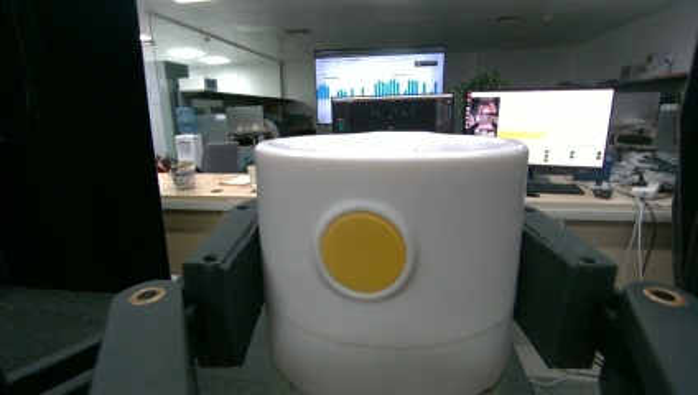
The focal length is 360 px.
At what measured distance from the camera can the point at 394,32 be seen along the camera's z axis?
4994mm

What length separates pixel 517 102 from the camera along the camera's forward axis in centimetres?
164.2

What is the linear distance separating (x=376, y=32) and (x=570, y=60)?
2.848 metres

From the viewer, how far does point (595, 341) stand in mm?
69

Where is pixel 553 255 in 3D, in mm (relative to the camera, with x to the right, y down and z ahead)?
(40, 11, 70)

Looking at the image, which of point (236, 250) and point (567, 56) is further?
point (567, 56)

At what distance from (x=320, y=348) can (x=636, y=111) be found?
14.862 ft

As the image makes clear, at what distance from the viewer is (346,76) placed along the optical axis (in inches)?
157.01

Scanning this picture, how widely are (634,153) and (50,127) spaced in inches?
86.22

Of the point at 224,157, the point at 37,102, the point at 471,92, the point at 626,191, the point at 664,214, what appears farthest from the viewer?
the point at 224,157

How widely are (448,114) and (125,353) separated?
189.0 centimetres

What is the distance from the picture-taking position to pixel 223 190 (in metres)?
1.710

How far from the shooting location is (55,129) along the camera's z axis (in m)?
1.095

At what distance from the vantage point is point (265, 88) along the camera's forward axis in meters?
5.794

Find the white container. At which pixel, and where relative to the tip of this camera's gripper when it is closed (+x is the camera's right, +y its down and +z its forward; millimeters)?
(390,329), offset (-2, 13, -53)

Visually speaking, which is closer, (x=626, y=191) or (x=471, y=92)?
(x=626, y=191)

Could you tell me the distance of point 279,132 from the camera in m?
4.968

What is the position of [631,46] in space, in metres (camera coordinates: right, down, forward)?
(3.353, -1.800, 4.193)
